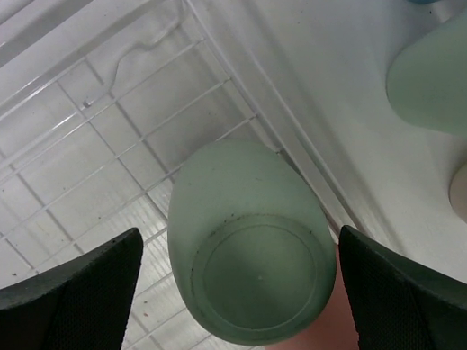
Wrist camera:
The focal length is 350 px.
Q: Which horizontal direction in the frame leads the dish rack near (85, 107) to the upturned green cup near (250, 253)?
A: Right
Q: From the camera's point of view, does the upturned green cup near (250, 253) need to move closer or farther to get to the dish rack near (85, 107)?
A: Farther
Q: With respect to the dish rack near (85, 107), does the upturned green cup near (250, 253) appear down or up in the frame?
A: Down
